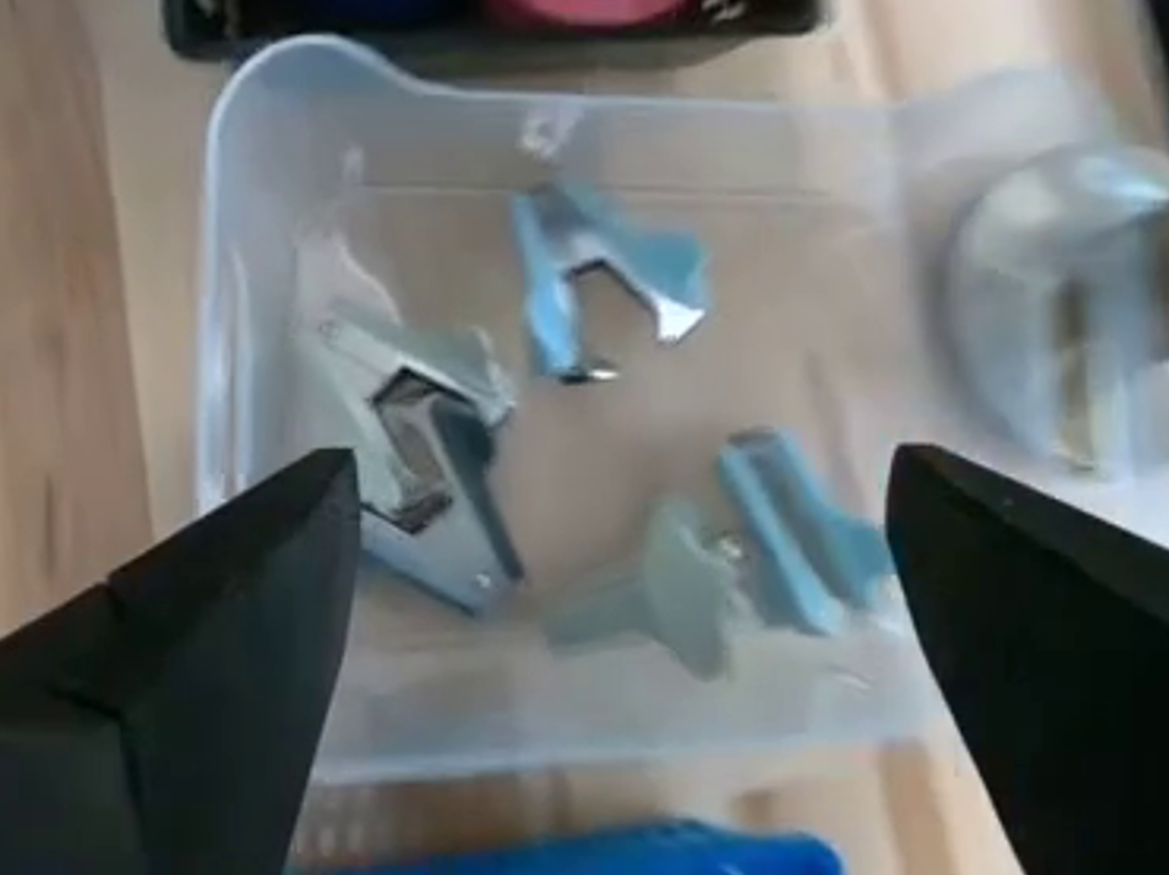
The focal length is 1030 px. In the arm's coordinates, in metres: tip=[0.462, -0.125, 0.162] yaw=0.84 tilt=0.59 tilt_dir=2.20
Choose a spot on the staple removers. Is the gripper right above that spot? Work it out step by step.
Staple removers: pixel (415, 475)
Going straight down, the gripper lands at: (508, 513)
Gap right in the picture ≈ -0.024 m
Gap up in the picture ≈ 0.008 m
Picture right, in the arm's axes = (cos(yaw), sin(yaw)) = (cos(0.84), sin(0.84)) = (0.667, 0.745)
Picture up, in the arm's axes = (-sin(yaw), cos(yaw)) = (-0.745, 0.667)
Move = gap right × picture right + gap up × picture up = -0.024 × (0.667, 0.745) + 0.008 × (-0.745, 0.667) = (-0.022, -0.013) m
Goal = tip + move = (0.462, -0.125) + (-0.022, -0.013) = (0.440, -0.138) m
Length of the move = √((-0.022)² + (-0.013)²) = 0.026 m
Lined up (within 0.02 m)? 0.026 ≥ 0.02, so no
